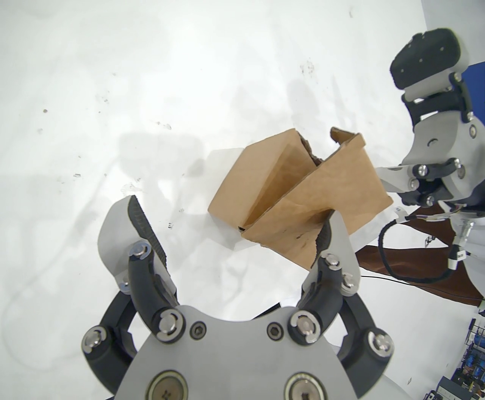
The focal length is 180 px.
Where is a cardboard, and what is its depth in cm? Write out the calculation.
Position in the image: (282, 214)
Endpoints: (242, 236), (363, 140)
Size in pixels = √((363 − 242)² + (236 − 140)²) = 154 px
Actual size ≈ 9.1 cm
Depth = focal length × actual size ÷ size in pixels = 180 × 9.1 ÷ 154 = 10.6 cm
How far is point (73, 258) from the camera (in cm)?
14.4
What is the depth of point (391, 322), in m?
1.903
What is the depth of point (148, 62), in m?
0.149
